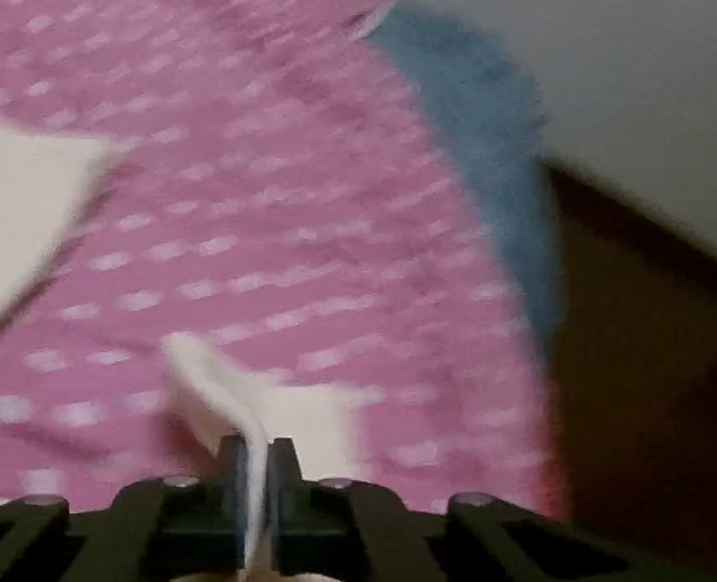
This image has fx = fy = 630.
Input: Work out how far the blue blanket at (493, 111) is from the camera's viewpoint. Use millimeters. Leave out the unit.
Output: 794
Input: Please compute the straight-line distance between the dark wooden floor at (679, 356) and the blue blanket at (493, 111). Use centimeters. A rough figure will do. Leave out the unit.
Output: 146
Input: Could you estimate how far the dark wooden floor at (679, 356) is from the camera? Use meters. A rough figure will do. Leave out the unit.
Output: 1.88
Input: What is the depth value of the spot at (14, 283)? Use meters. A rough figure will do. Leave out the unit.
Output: 0.20
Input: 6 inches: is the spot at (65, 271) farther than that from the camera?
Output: Yes
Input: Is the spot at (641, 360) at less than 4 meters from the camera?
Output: Yes
